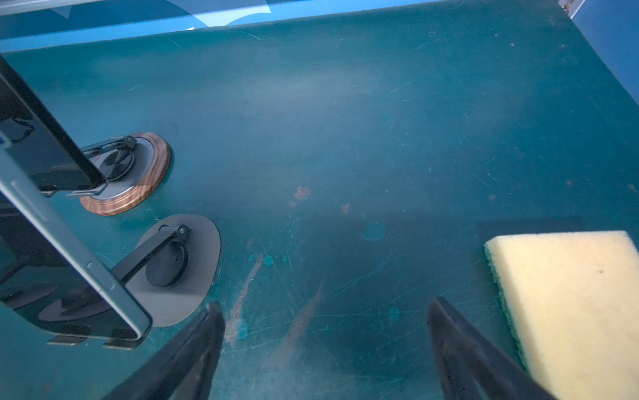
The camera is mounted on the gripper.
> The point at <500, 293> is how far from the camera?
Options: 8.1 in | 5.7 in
5.7 in
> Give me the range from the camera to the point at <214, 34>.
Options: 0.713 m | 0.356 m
0.356 m
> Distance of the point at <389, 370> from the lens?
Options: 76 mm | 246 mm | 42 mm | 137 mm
137 mm
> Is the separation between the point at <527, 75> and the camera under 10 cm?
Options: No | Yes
No
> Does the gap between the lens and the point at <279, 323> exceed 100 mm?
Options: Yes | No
Yes
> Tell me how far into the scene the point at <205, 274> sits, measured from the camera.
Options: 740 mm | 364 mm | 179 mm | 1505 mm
179 mm
